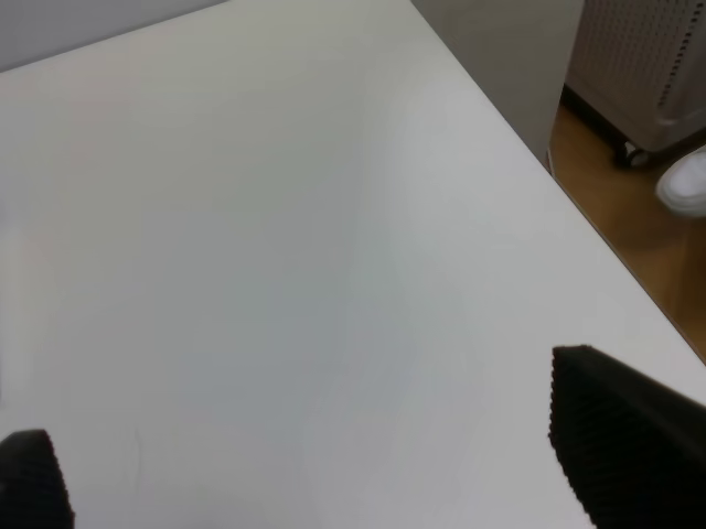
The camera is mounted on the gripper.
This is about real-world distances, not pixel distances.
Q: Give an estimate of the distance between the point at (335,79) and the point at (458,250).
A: 19 centimetres
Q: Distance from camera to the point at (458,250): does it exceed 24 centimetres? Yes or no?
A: yes
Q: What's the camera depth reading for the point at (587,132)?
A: 141 centimetres
